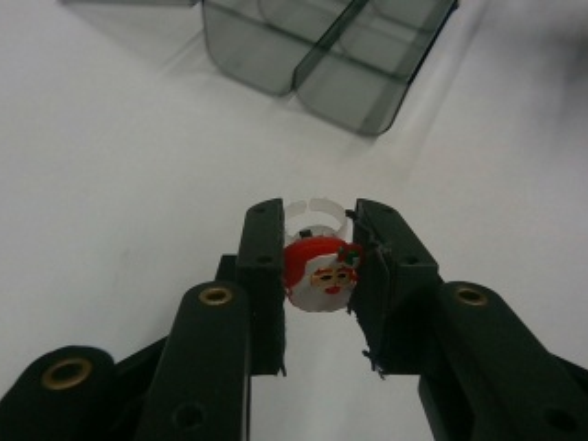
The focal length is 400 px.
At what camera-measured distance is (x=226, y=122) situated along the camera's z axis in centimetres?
23.2

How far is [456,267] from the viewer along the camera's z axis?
0.199 m

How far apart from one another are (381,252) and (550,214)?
188 millimetres

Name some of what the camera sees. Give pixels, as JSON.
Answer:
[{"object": "Santa ring", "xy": [320, 274]}]

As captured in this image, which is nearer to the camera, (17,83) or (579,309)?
(579,309)

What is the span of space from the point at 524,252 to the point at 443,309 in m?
0.166

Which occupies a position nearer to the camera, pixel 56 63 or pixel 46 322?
pixel 46 322

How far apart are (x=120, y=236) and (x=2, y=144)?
0.090 m

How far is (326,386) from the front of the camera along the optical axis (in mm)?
163

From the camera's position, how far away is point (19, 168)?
20.1 centimetres

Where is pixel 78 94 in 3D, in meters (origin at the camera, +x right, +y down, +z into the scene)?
(-0.128, -0.074, 0.231)

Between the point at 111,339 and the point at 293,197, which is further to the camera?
the point at 293,197

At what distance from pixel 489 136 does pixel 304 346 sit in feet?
0.573

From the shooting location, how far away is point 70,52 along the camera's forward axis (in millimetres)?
249

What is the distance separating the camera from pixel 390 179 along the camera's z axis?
0.223 meters

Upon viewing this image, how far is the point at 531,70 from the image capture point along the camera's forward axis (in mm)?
286

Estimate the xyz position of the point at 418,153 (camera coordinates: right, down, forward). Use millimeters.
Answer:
(72, -39, 235)

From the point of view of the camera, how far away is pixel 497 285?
19.6 cm
